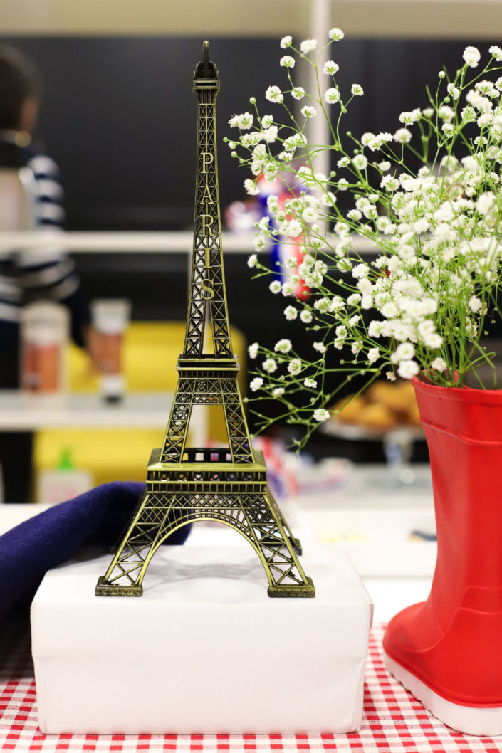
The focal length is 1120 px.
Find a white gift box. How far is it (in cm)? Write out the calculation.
Pixel: (201, 648)
Edges: (35, 651), (366, 643)
Size in pixels = sqrt((366 - 35)^2 + (651 - 643)^2) = 331 px
True size ≈ 14.9 cm
Depth = focal length * true size / size in pixels = 1120 * 14.9 / 331 = 50.4 cm
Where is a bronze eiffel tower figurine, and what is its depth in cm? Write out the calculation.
Pixel: (208, 385)
Edges: (205, 42), (269, 596)
Size in pixels = sqrt((269 - 205)^2 + (596 - 42)^2) = 558 px
True size ≈ 27.2 cm
Depth = focal length * true size / size in pixels = 1120 * 27.2 / 558 = 54.6 cm
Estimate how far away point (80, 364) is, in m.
1.561
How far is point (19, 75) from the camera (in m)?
1.616
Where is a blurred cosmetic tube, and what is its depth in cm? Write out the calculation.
Pixel: (110, 344)
Edges: (110, 299), (112, 401)
Size in pixels = sqrt((112 - 110)^2 + (401 - 299)^2) = 102 px
True size ≈ 12.9 cm
Depth = focal length * true size / size in pixels = 1120 * 12.9 / 102 = 141.6 cm
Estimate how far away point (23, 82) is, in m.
1.619
